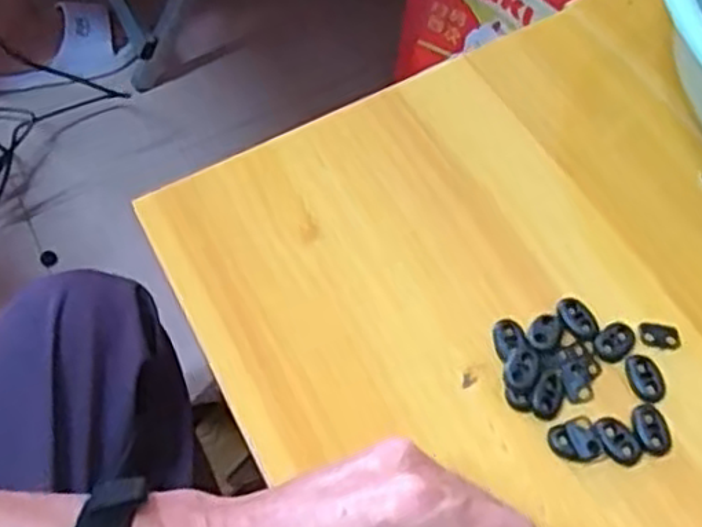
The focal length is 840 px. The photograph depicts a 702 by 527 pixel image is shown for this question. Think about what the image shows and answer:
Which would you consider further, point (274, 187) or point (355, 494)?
point (274, 187)

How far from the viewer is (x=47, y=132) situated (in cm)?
94.8

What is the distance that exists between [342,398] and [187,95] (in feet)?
2.406

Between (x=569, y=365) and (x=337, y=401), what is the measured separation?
0.109 meters

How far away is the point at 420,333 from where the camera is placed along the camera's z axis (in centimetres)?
42.1

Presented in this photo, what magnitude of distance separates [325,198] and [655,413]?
7.22 inches

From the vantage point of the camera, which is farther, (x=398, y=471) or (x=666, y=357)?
(x=666, y=357)

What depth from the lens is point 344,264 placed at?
0.434 m

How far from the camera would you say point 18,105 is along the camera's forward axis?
95.7 centimetres

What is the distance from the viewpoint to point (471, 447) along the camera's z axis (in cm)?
40.5

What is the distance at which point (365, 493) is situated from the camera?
325mm

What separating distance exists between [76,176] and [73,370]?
1.431 feet

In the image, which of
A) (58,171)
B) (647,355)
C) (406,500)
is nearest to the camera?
(406,500)

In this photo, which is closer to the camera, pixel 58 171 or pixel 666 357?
pixel 666 357

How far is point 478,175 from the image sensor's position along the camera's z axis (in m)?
0.448

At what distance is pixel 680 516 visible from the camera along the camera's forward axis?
395mm

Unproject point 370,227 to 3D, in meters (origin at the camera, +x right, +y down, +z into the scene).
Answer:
(0.009, -0.020, 0.441)

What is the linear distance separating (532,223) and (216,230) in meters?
0.162

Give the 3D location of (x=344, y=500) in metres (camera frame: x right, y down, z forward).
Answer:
(-0.004, 0.085, 0.326)

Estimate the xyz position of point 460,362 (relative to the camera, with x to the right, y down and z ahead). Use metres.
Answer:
(0.050, 0.044, 0.416)

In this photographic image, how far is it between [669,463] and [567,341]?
0.064 metres

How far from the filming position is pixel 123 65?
3.289 ft

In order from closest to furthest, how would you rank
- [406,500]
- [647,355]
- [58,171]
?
[406,500], [647,355], [58,171]
